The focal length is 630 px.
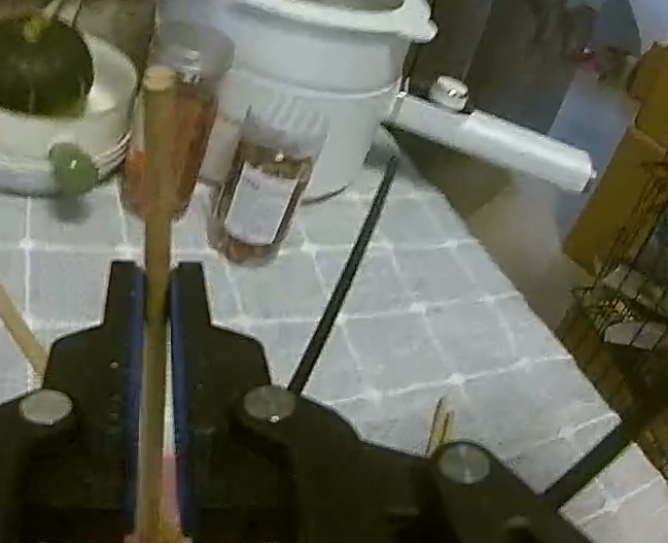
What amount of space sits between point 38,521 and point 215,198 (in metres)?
0.46

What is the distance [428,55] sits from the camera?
0.69 metres

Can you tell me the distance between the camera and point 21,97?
400mm

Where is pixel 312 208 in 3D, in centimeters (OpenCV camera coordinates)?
(-1.9, -5.4, 54.6)

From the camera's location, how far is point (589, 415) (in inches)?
18.33

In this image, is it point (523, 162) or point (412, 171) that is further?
point (412, 171)

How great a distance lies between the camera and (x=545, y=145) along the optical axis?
0.55 metres

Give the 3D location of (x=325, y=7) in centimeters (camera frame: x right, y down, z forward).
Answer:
(-0.1, -18.4, 42.1)

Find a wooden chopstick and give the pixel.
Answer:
(153,197)

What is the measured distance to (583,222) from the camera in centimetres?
124.8

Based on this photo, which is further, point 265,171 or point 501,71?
point 501,71

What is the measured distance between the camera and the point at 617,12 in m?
2.43

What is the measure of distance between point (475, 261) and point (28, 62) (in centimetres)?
41.2

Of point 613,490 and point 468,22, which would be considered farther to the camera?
point 468,22

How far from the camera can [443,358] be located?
0.47 metres

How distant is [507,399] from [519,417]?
1.7 cm

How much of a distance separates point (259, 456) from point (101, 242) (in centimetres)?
38.8

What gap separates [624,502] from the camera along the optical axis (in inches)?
16.01
